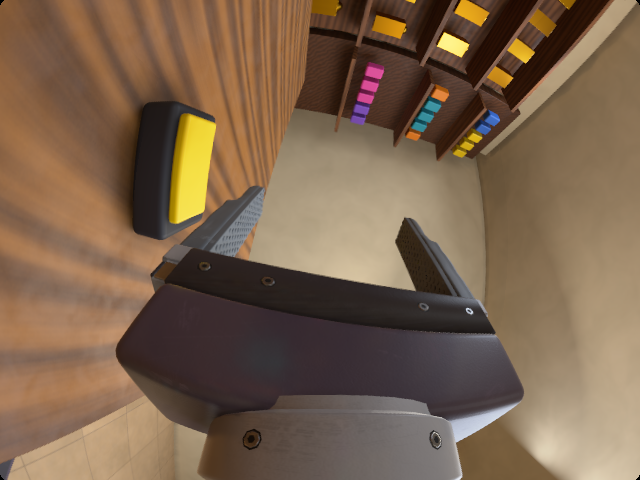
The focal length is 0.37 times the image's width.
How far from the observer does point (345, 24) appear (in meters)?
1.267

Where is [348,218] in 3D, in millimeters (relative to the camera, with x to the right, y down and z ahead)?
(269, -203, 2241)

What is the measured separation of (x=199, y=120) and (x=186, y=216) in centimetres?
9.2

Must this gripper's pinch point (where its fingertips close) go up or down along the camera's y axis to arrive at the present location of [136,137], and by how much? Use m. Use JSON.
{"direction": "up", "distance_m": 0.075}

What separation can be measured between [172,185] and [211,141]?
6.9 cm

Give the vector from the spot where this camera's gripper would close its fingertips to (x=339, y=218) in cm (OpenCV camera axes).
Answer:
(17.3, -18.2, 204.7)

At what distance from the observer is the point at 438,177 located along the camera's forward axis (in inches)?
98.67

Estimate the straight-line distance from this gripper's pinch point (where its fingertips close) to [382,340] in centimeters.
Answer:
13.6

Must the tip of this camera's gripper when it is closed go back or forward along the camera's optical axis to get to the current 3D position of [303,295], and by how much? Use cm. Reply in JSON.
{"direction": "back", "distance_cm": 11.7}

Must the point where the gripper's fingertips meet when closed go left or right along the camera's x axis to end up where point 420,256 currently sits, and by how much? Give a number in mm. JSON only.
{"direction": "right", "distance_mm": 53}

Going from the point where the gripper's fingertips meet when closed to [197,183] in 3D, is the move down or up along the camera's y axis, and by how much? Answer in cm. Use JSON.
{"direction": "up", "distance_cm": 3.7}

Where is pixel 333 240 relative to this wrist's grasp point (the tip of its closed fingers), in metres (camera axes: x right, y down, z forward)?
(0.112, 0.024, 1.984)

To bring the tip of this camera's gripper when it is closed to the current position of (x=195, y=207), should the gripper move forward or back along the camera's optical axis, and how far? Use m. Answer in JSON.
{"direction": "forward", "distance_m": 0.035}

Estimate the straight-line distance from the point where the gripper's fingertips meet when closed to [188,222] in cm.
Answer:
16.0

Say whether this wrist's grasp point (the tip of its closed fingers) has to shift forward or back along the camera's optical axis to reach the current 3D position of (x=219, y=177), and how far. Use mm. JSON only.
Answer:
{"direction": "forward", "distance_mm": 206}

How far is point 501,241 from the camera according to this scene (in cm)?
208.0

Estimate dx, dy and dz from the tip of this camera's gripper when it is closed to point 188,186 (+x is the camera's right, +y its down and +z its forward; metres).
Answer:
(-0.132, -0.030, 0.011)

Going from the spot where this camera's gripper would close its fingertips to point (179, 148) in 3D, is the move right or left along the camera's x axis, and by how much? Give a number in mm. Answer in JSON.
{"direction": "left", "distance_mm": 130}

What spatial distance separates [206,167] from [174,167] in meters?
0.051

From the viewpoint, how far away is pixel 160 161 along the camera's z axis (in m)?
0.166
